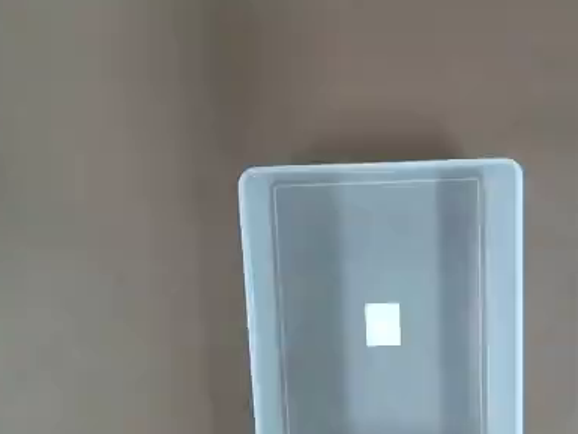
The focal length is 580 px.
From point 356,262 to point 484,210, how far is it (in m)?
0.140

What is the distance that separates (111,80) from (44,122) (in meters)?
0.081

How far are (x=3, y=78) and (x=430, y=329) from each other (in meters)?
0.496

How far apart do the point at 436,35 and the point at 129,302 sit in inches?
16.22

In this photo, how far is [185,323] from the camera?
618mm

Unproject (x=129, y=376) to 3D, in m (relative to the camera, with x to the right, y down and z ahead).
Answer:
(-0.166, 0.168, 0.628)

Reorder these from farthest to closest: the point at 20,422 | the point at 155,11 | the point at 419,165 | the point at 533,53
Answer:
the point at 20,422 → the point at 155,11 → the point at 533,53 → the point at 419,165

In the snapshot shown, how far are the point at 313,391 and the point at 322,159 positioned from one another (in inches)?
9.52

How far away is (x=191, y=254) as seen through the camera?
61.2 centimetres

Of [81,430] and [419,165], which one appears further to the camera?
[81,430]

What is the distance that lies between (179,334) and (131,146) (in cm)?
19.7

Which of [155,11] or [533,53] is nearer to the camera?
[533,53]

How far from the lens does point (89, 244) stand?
2.047 feet

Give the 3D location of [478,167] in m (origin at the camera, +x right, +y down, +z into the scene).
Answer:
(0.173, -0.046, 0.519)

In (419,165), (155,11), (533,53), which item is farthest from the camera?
(155,11)

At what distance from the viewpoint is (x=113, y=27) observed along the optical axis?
1.990 feet

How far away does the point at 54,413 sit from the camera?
64.1 cm

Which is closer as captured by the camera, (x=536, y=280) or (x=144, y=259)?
(x=536, y=280)

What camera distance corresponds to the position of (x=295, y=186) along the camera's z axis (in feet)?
1.950

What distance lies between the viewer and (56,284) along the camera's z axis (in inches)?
24.83

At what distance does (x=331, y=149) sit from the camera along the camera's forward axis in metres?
0.588

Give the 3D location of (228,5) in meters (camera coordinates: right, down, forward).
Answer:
(-0.056, -0.206, 0.592)

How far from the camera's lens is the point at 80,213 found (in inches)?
24.53
